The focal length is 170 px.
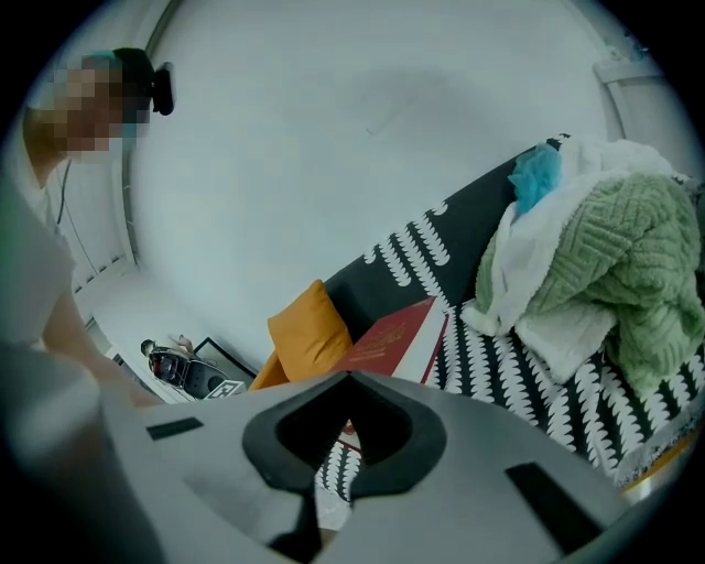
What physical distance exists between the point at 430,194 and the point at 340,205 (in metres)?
0.264

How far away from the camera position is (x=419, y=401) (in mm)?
64

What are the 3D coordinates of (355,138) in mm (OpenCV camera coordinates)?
(5, -409, 373)

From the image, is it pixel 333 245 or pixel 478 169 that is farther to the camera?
pixel 333 245

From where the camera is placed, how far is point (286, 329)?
63.8 centimetres

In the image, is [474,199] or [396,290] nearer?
[474,199]

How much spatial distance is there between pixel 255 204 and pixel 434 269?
0.707m

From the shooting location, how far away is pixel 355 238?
526 mm

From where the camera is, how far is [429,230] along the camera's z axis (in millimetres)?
415

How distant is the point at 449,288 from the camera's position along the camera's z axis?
0.453m

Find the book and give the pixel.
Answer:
(391, 342)

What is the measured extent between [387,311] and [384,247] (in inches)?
8.77

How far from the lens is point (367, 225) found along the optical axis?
49.5 centimetres

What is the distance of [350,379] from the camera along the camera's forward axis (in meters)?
0.096

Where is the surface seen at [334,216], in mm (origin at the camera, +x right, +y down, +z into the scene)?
(-62, -225, 515)

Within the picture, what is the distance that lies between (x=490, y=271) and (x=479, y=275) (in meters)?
0.042

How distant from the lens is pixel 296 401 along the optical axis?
66mm

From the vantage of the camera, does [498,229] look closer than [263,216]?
Yes
